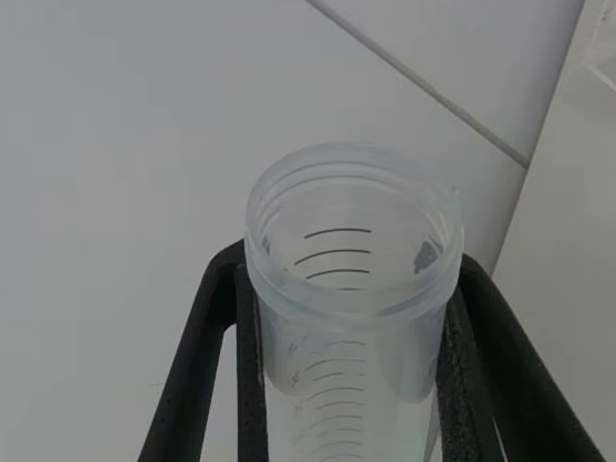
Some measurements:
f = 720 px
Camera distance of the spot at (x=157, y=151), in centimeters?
about 34.7 cm

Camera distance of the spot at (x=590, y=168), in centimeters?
about 43.7 cm

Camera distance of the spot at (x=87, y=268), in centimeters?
about 32.5 cm

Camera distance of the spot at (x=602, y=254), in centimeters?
about 40.0 cm

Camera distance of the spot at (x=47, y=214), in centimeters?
about 31.8 cm

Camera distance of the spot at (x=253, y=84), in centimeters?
about 37.7 cm

